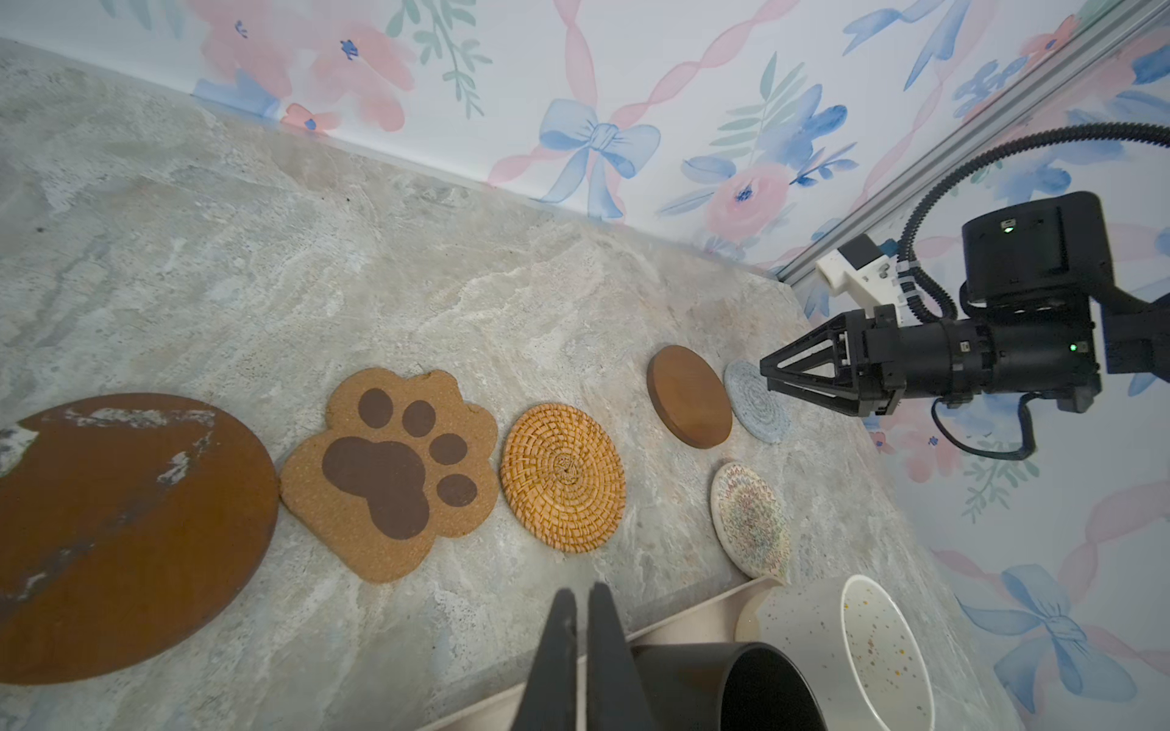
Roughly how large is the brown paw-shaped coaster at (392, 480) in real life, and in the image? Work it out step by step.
Physical size ≈ 10.8 cm
Edges: (329, 400), (462, 535)
Size in pixels = √((462 - 329)² + (535 - 400)²) = 190 px
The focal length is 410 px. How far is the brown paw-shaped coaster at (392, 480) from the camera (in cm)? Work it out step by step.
Depth = focal length · physical size / size in pixels = 410 · 10.8 / 190 = 23.3 cm
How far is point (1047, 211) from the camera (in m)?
0.28
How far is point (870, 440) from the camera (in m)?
0.63
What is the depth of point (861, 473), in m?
0.57
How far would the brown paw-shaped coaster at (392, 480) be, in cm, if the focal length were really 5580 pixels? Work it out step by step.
Depth = focal length · physical size / size in pixels = 5580 · 10.8 / 190 = 317.2 cm
